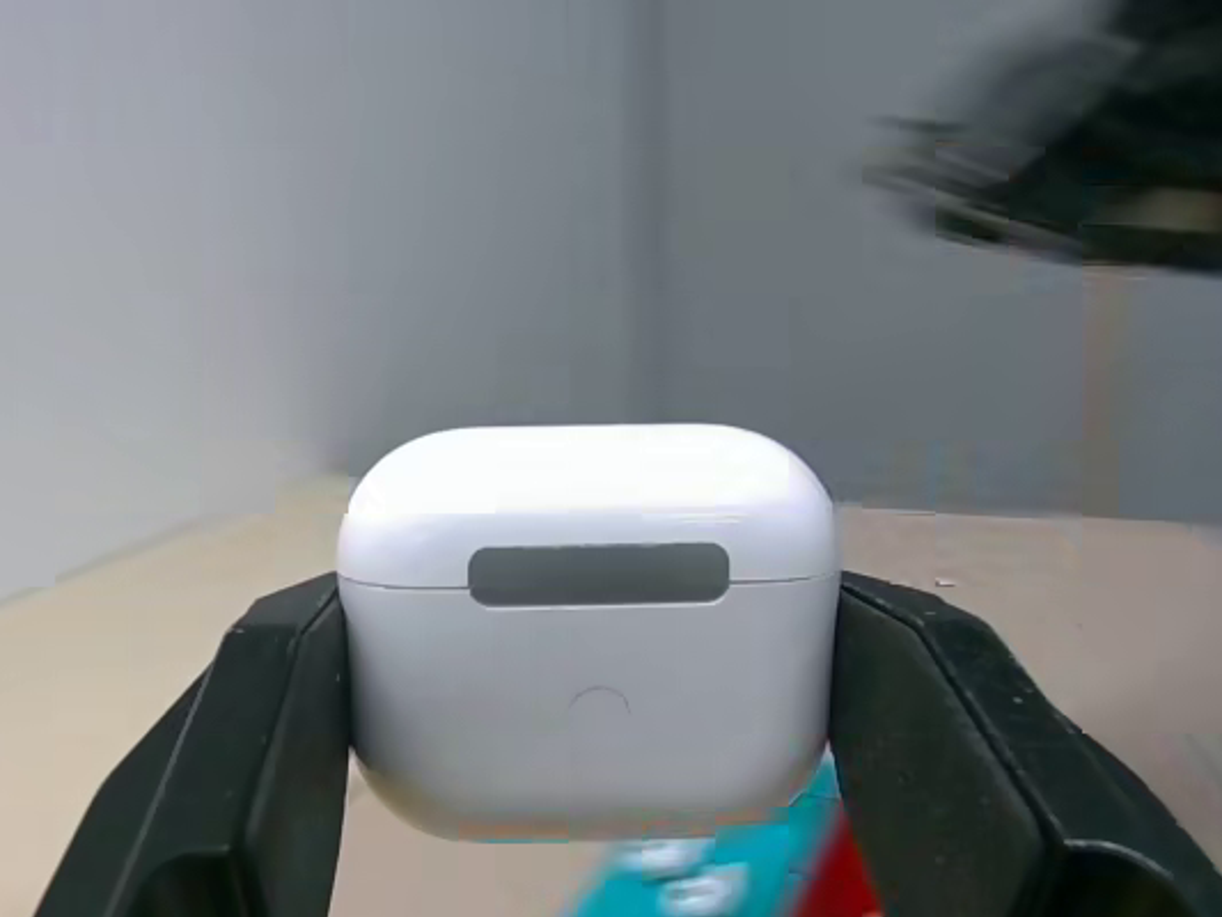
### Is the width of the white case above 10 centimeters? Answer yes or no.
no

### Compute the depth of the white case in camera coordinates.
In camera coordinates, the white case has a depth of 8.4 centimeters.

